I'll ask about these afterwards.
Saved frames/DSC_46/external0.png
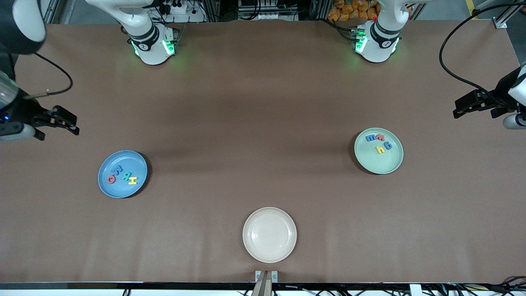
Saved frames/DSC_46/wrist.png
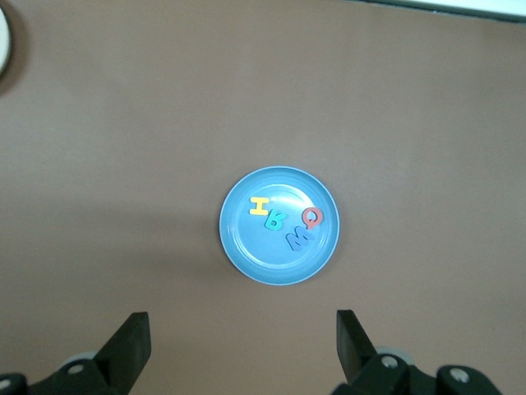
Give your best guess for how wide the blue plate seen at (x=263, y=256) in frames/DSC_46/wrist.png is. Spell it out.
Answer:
Twenty centimetres.
